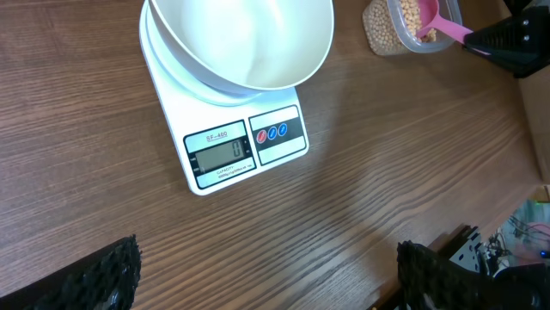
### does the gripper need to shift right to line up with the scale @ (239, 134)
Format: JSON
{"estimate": false}

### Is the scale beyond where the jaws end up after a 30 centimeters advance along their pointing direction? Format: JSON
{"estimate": false}

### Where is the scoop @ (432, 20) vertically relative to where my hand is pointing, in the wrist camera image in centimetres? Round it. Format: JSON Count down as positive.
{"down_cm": -7}

